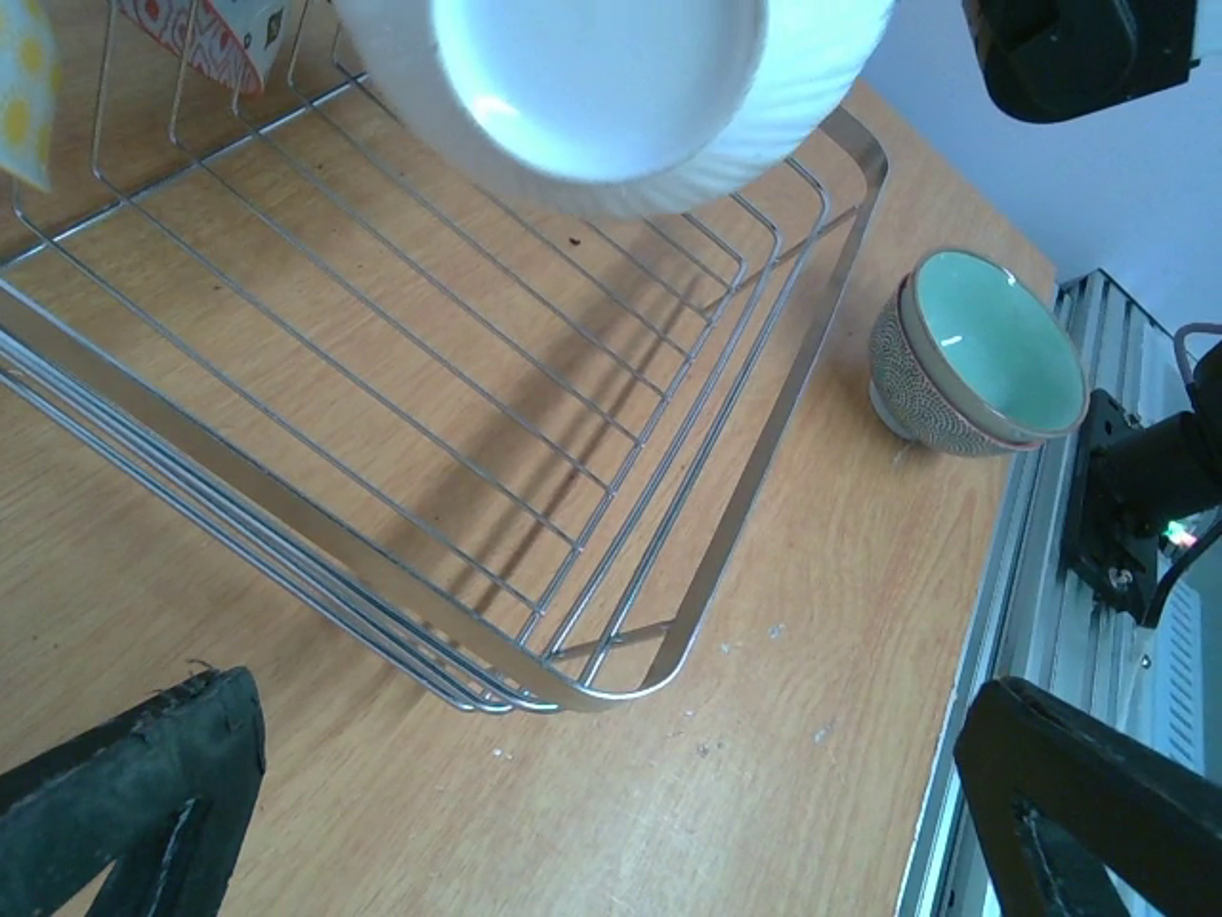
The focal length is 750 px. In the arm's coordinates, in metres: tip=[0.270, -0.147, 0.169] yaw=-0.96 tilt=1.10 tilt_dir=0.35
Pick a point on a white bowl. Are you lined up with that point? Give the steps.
White bowl: pixel (579, 106)
Where the gripper would land, going straight down: (360, 837)
Offset right in the image: about -0.017 m (measured parallel to the ground, though from here the point appears right of the landing spot)
Offset up in the image: about 0.095 m
Image right, in the arm's axes = (cos(yaw), sin(yaw)) = (cos(-0.96), sin(-0.96)) = (0.574, -0.819)
Image up, in the arm's axes = (-sin(yaw), cos(yaw)) = (0.819, 0.574)
Move = offset right * image right + offset up * image up = -0.017 * (0.574, -0.819) + 0.095 * (0.819, 0.574) = (0.068, 0.068) m
Goal = tip + move = (0.270, -0.147) + (0.068, 0.068) = (0.338, -0.079) m
Distance to move = sqrt(0.068^2 + 0.068^2) = 0.096 m
Lined up (within 0.02 m)? 0.096 >= 0.02, so no
